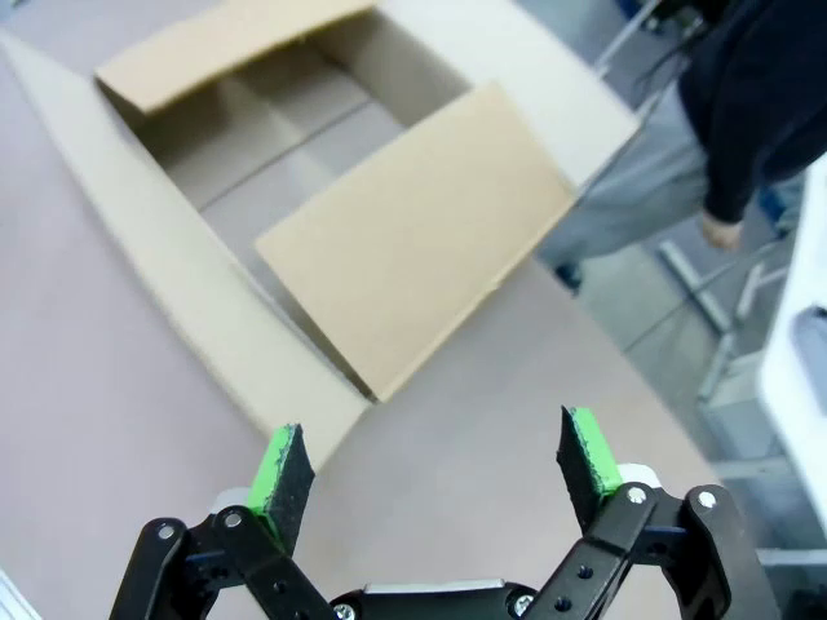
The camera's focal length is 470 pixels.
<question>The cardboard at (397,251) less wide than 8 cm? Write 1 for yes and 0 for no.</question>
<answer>0</answer>
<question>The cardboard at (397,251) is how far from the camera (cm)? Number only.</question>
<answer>29.5</answer>
